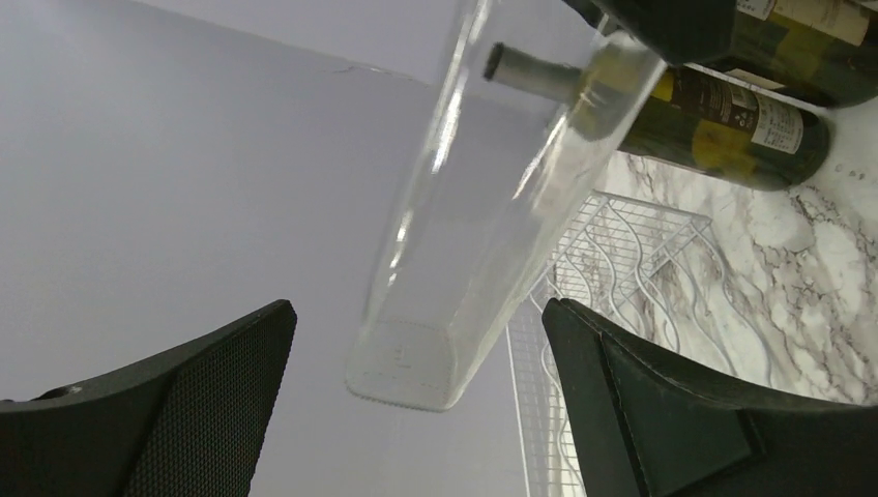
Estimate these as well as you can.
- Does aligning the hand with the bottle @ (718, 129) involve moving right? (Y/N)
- Y
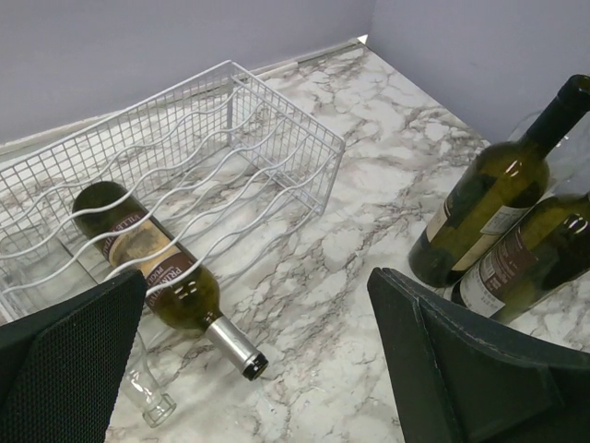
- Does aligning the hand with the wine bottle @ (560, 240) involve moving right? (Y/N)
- Y
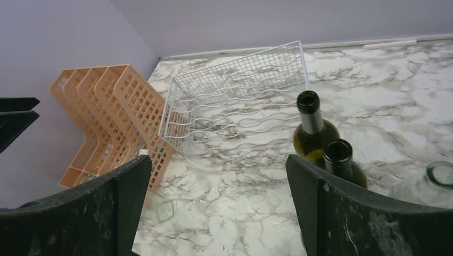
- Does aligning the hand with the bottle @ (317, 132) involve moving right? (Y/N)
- Y
